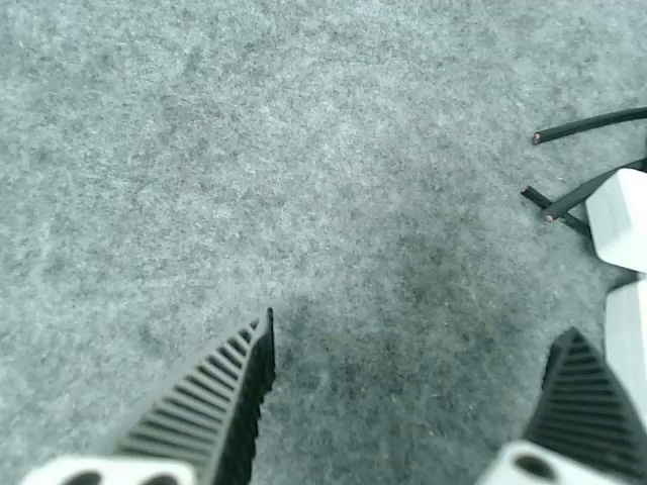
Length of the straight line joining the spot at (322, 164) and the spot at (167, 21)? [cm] about 8.0 centimeters
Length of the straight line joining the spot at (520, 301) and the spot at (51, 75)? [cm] about 18.9 centimeters
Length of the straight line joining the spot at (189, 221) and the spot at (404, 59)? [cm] about 10.7 centimeters
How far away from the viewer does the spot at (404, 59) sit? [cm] about 18.5 centimeters
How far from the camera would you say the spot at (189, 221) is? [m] about 0.158 meters
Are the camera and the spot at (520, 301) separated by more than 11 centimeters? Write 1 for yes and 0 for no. 1
